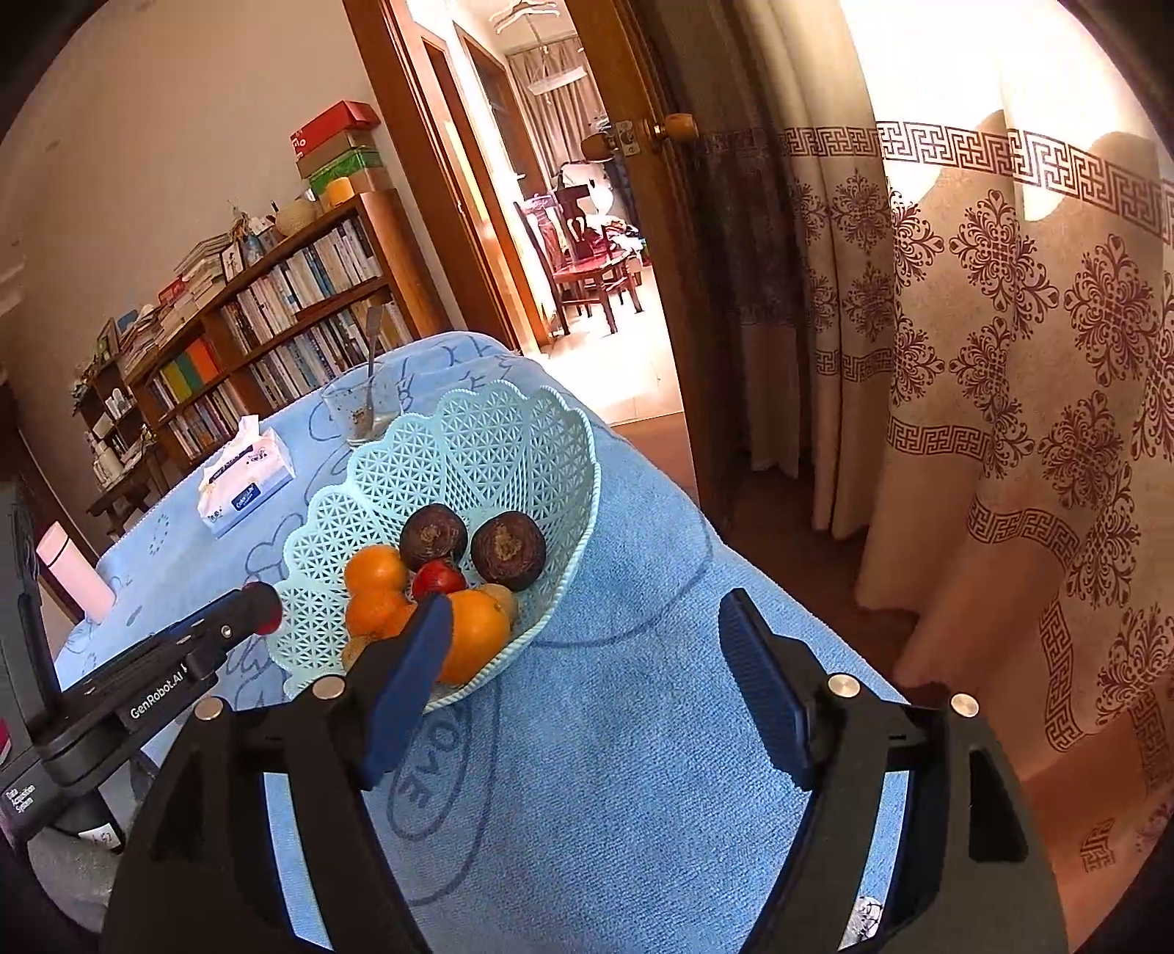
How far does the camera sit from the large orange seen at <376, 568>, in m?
Somewhere near 0.237 m.
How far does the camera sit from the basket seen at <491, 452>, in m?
Somewhere near 0.288 m.
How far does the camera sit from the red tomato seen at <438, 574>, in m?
Somewhere near 0.220 m.
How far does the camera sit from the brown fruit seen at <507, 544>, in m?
Somewhere near 0.223 m.
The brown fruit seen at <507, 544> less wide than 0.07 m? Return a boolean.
True
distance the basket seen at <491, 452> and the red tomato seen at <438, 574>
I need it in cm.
My estimate is 9.6 cm.
